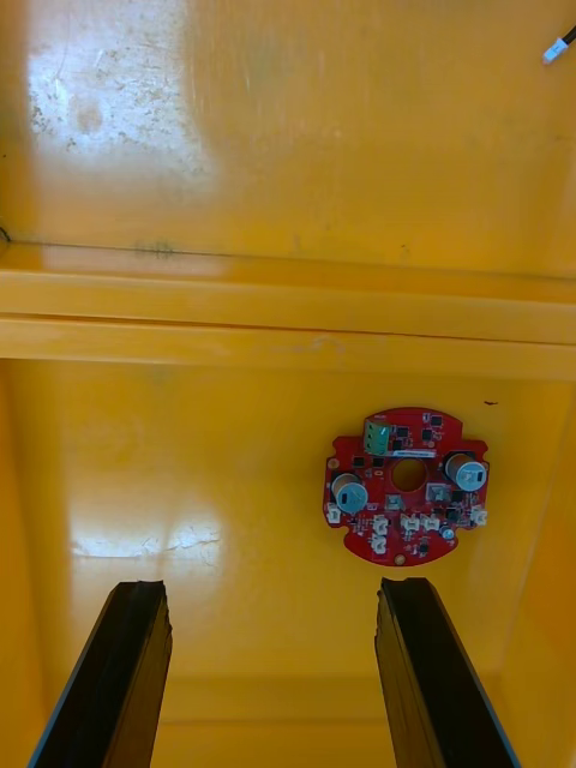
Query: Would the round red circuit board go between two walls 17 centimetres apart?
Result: yes
